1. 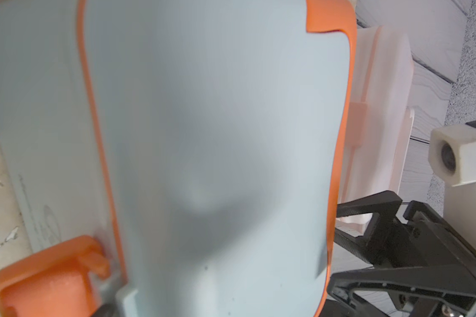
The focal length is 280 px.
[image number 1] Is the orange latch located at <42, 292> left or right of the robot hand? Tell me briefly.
Confirmed: left.
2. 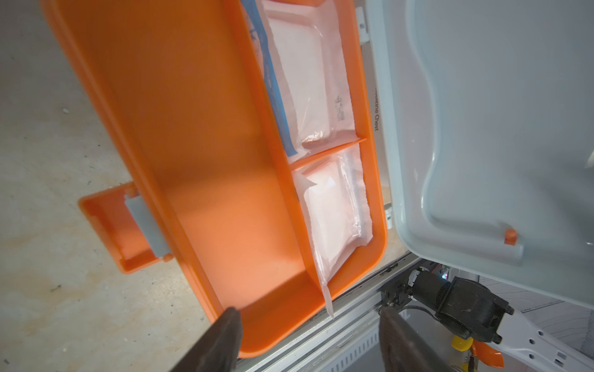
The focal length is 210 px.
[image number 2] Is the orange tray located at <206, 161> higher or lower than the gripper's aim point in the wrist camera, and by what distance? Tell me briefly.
It's 0.046 m up.
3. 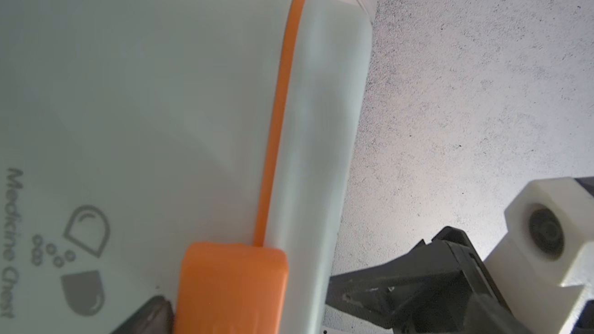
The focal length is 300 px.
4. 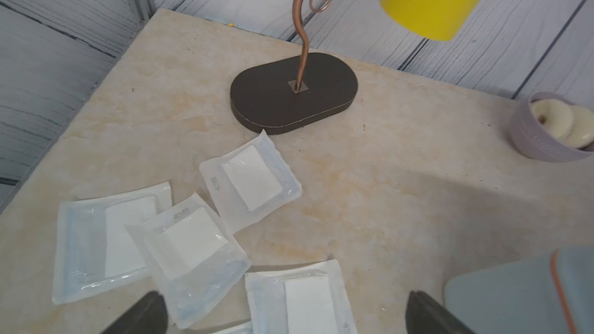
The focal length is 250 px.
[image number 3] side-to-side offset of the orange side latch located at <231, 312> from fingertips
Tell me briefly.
About 0.023 m left.
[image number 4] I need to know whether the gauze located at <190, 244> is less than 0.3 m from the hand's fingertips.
yes
